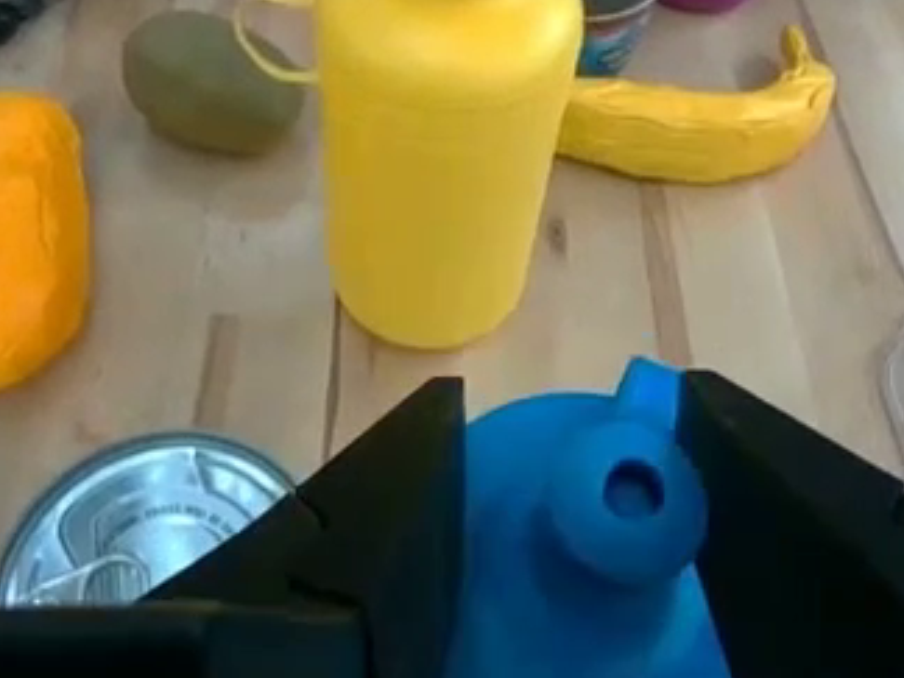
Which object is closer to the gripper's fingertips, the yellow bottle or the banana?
the yellow bottle
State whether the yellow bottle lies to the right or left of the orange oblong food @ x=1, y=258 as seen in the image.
right
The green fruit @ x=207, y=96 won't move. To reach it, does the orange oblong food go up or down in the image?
up
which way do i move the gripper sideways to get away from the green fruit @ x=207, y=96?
right
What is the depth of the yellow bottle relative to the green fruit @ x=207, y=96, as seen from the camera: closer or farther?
closer
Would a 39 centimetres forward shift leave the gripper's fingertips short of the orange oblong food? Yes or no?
no
